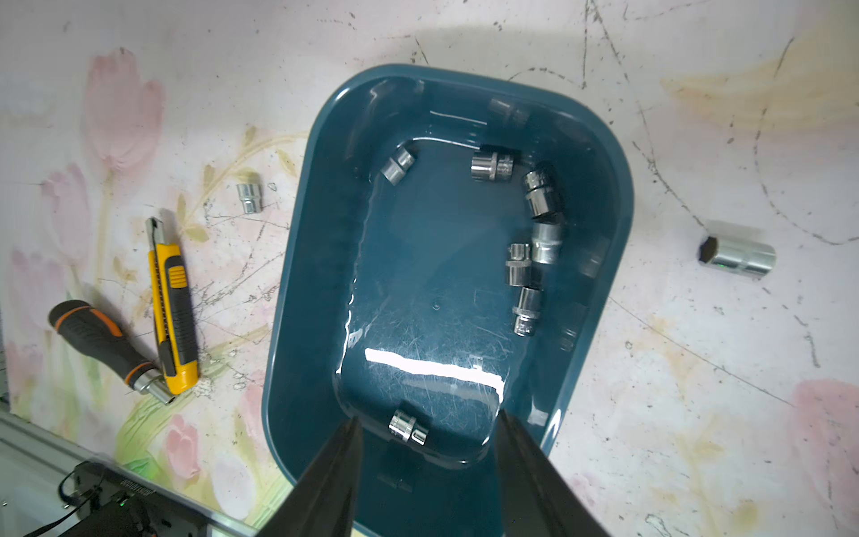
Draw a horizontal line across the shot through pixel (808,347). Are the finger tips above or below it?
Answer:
below
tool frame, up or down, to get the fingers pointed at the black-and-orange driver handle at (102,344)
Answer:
down
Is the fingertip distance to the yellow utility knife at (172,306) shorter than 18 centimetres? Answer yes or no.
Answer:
no
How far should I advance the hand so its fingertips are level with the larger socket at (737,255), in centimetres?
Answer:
8.2 centimetres
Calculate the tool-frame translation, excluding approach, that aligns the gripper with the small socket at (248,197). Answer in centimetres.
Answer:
14.7 centimetres left / 2.2 centimetres up
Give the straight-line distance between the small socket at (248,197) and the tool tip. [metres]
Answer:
0.235 metres
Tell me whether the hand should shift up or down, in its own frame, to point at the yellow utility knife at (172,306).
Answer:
down
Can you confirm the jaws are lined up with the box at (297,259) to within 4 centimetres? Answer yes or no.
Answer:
no
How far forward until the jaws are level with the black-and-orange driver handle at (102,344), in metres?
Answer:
0.171 metres
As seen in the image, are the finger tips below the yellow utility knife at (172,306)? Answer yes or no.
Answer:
yes
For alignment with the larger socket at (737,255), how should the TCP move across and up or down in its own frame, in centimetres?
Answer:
16.4 centimetres right / 2.1 centimetres up
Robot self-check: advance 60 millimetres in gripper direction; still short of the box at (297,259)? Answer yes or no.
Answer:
yes
